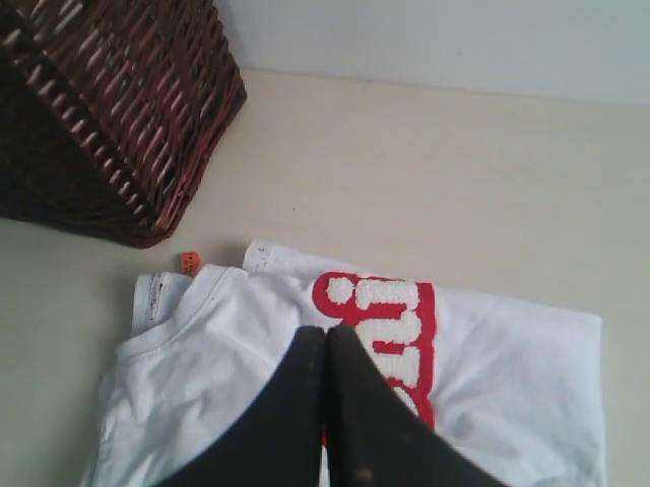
### Camera-to-spot at pixel x=48, y=297 range, in centimetres?
46.4

### Camera-to-spot at pixel x=164, y=212 range, in centimetres?
46.5

### Camera-to-spot at pixel x=235, y=309 range, in centimetres?
37.0

### Camera-to-spot at pixel x=47, y=174 range, in centimetres?
42.4

### Camera-to-spot at pixel x=391, y=307 range, in centimetres?
36.5

### Camera-to-spot at pixel x=462, y=90 range, in centimetres?
51.4

### How far back from the lens is the spot at pixel x=333, y=119, in centimetres?
52.2

